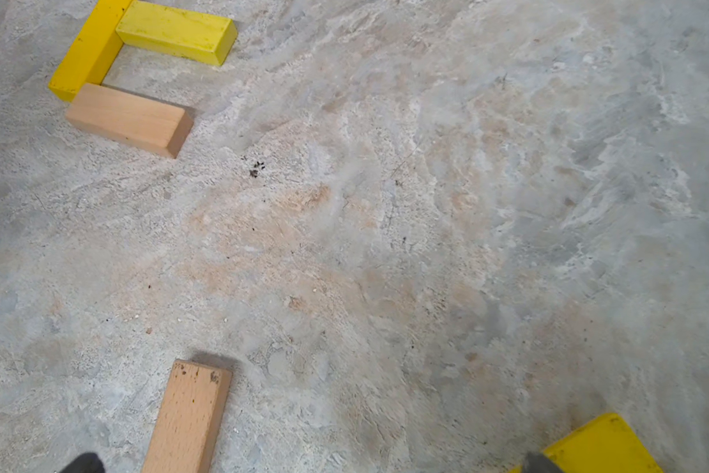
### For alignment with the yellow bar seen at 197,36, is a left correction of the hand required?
Yes

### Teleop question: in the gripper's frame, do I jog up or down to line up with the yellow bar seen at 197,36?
Go up.

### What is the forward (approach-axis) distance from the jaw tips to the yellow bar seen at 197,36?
26.7 cm or so.

